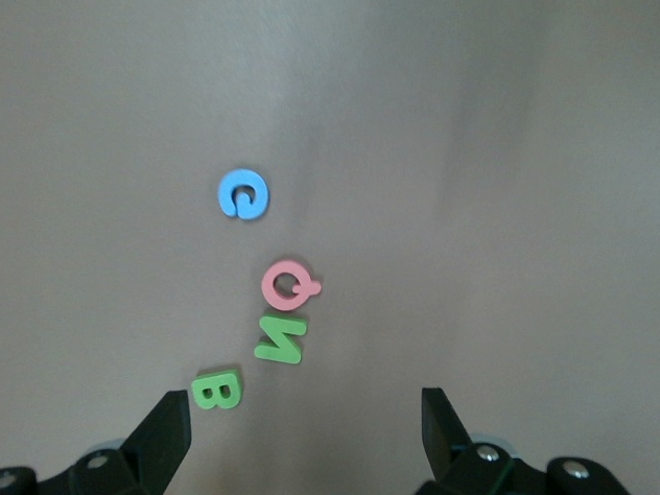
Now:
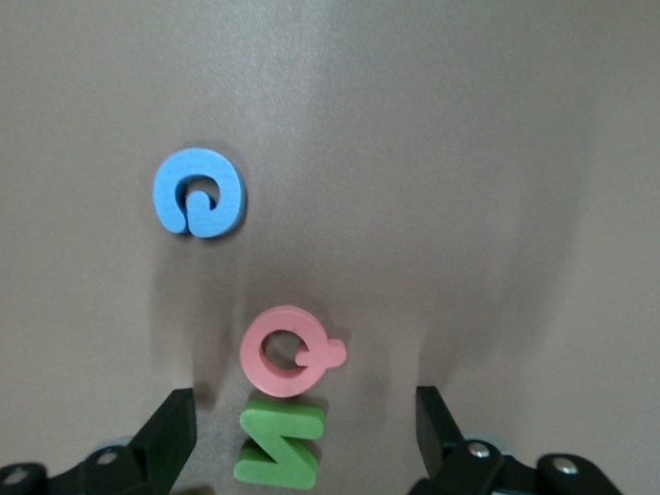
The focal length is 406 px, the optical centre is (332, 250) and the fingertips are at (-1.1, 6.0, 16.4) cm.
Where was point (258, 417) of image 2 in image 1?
[270, 321]
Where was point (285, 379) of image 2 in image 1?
[286, 300]
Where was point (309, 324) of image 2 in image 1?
[301, 270]
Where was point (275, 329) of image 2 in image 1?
[282, 272]
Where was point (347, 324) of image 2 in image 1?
[322, 272]
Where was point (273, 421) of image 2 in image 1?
[277, 323]
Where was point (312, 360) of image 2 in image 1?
[302, 290]
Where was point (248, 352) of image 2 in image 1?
[266, 284]
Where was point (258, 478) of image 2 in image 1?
[268, 356]
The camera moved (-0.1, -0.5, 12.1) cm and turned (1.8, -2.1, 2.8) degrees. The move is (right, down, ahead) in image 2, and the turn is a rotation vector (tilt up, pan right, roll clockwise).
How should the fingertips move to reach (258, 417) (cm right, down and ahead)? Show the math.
Match in image 1: (270, 321)
Lens distortion: small
Corrected for the turn = (270, 321) rotated by (-1.8, 2.1, -2.8) degrees = (289, 336)
Parallax in y = 336 - 417 = -81 px
Pixels from centre = 336 - 250 = 86 px
Depth = (focal length * move down - pixels from centre * move ahead) / parallax = (406 * (-0.5) - 86 * 12.1) / (-81) = (-203 - 1040.6) / (-81) = -1243.6 / (-81) = 15.4 cm
Right of the camera = (x - centre x) * depth / focal length = (258 - 332) * 15.4 / 406 = -2.8 cm
Down from the camera = (y - centre y) * depth / focal length = (417 - 250) * 15.4 / 406 = 6.3 cm
Offset = (right, down, depth) - fingertips = (-2.8, 6.3, 15.4) - (-1.1, 6.0, 16.4) = (-1.7, 0.3, -1.0) cm
Is that point where the fingertips would close? yes
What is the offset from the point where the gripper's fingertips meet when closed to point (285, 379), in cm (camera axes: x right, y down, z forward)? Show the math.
Match in image 1: (286, 300)
Lens distortion: small
Corrected for the turn = (286, 300) rotated by (-1.8, 2.1, -2.8) degrees = (304, 315)
Parallax in y = 315 - 379 = -64 px
Pixels from centre = 315 - 250 = 65 px
Depth = (focal length * move down - pixels from centre * move ahead) / parallax = (406 * (-0.5) - 65 * 12.1) / (-64) = (-203 - 786.5) / (-64) = -989.5 / (-64) = 15.5 cm
Right of the camera = (x - centre x) * depth / focal length = (285 - 332) * 15.5 / 406 = -1.8 cm
Down from the camera = (y - centre y) * depth / focal length = (379 - 250) * 15.5 / 406 = 4.9 cm
Offset = (right, down, depth) - fingertips = (-1.8, 4.9, 15.5) - (-1.1, 6.0, 16.4) = (-0.7, -1.1, -0.9) cm
Is that point where the fingertips would close? maybe
